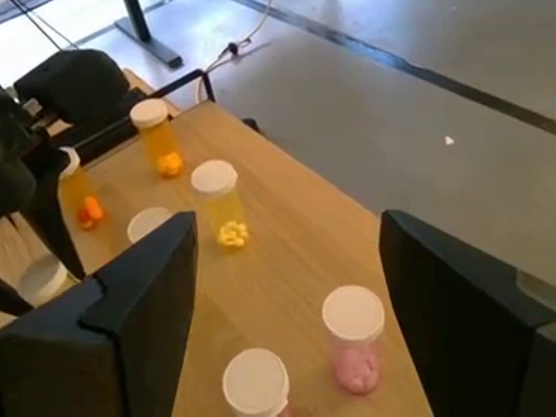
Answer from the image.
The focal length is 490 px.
If the image is rotated 180 degrees, which side of the yellow bottle at pixel (79, 199) does the white cap at pixel (256, 386) end up on: right or left? left
Packing a shelf left to right in the order shown in the photo, does the white cap at pixel (256, 386) go in before or after the yellow bottle at pixel (79, 199)? after
Turn the image upside down: which of the white cap at pixel (256, 386) or the yellow bottle at pixel (79, 199) would now appear lower? the yellow bottle
If the image is read out row by row starting from the top, is the white cap at pixel (256, 386) reached after the yellow bottle at pixel (79, 199)? yes
